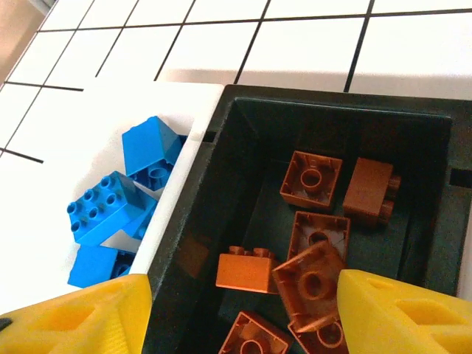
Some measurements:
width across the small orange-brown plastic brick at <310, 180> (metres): 0.030
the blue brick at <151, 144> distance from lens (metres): 0.201
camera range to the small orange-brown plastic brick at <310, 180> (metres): 0.189
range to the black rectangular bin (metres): 0.178
